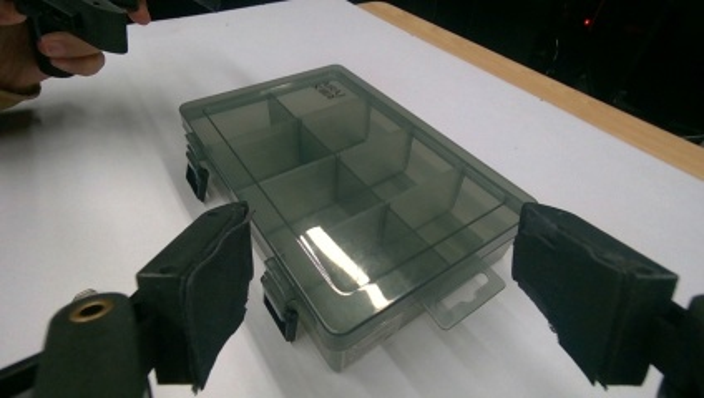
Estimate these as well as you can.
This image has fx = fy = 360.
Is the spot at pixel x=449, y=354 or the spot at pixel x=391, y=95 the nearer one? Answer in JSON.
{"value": "spot at pixel x=449, y=354"}
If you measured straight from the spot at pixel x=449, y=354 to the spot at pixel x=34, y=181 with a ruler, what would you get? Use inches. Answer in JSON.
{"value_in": 11.5}
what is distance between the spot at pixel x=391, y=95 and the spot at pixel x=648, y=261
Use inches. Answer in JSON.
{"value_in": 12.6}
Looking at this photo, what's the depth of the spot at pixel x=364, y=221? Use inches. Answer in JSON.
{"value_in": 7.2}
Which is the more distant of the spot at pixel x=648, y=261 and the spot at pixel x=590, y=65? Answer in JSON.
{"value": "spot at pixel x=590, y=65"}
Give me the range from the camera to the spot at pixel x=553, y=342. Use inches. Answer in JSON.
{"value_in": 7.3}
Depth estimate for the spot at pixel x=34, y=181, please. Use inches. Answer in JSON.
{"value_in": 9.8}
